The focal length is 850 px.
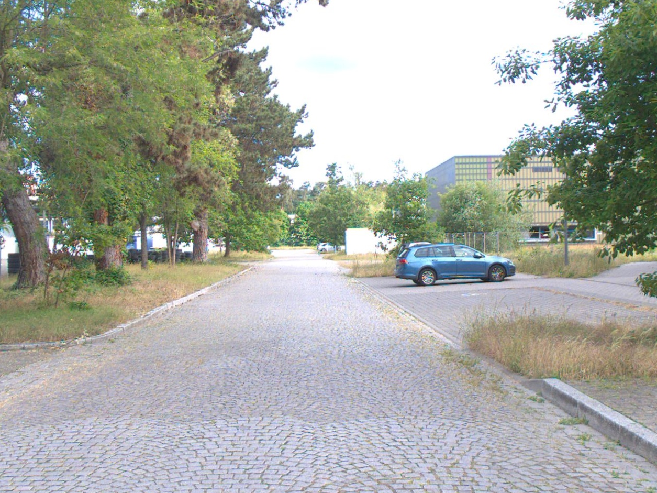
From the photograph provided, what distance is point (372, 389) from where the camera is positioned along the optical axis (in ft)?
29.1

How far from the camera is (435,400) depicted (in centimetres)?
835

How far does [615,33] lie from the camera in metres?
9.66

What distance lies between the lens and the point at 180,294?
25070 mm

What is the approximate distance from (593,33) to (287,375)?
6306mm

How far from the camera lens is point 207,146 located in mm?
37540

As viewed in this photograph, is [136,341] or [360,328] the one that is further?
[360,328]

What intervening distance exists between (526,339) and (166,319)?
1035 cm

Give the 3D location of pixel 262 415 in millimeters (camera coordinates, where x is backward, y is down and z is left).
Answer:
(-7416, 1409, 583)

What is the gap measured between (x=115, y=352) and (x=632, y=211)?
766 centimetres

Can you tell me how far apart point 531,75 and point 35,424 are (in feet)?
24.8

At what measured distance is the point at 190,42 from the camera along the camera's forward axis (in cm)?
1354

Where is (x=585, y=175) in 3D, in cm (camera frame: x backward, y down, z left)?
(-1198, -96, -362)

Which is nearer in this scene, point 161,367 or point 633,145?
point 161,367

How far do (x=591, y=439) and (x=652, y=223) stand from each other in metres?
5.93

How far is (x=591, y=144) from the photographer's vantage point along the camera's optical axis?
39.7ft

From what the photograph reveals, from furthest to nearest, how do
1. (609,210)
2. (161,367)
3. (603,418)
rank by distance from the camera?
(609,210) → (161,367) → (603,418)

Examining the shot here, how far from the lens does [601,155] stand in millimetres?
11500

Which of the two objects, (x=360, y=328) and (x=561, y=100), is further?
(x=360, y=328)

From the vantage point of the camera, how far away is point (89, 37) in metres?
13.3

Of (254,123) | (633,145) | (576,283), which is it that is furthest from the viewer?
(254,123)

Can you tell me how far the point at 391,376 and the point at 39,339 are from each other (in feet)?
22.4

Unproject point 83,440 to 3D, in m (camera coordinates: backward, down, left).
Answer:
(-6.64, 1.46, 1.94)
